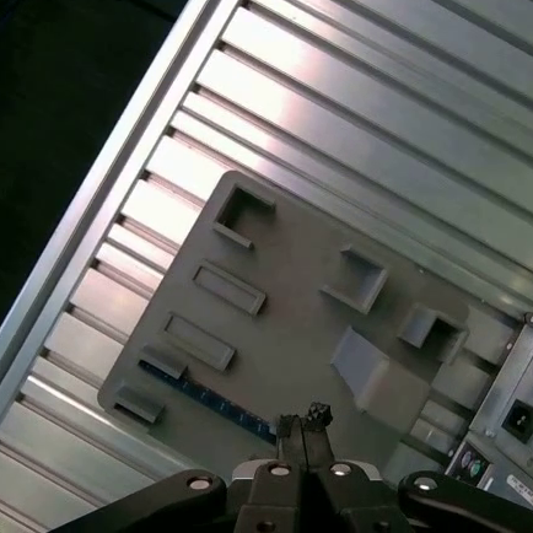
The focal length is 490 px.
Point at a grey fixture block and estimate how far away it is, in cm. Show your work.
Location: (226, 286)
Edges: (196, 269), (261, 306)
Span in the image = √((261 - 196)² + (306 - 269)²) = 75 px
True span ≈ 5.6 cm
Depth = focal length · true span / span in the image = 490 · 5.6 / 75 = 36.6 cm
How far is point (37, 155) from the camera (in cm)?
120.9
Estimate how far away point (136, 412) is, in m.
0.346
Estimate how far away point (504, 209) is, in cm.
37.8
